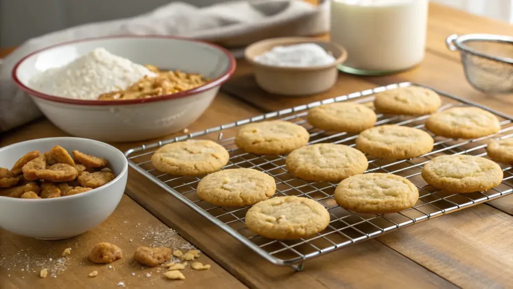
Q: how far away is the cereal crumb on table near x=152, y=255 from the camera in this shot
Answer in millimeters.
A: 731
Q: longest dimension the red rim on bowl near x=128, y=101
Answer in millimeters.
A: 217
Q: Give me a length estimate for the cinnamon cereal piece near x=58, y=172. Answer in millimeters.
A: 34
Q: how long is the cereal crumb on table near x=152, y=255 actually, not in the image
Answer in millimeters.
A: 29
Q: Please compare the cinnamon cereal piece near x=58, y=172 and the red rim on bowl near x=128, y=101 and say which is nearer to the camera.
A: cinnamon cereal piece
